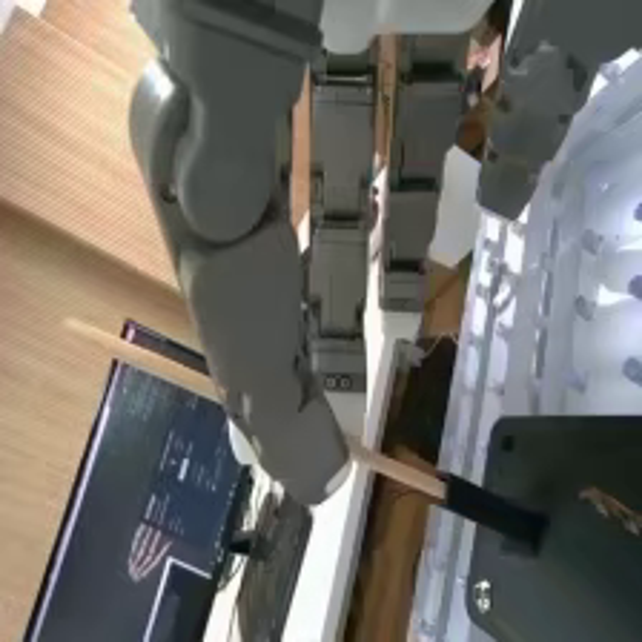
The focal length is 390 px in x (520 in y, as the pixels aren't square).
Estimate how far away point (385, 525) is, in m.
1.789
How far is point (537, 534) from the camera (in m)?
0.152
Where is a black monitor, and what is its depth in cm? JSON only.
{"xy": [159, 500], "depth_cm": 79.5}
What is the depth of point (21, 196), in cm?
219.8
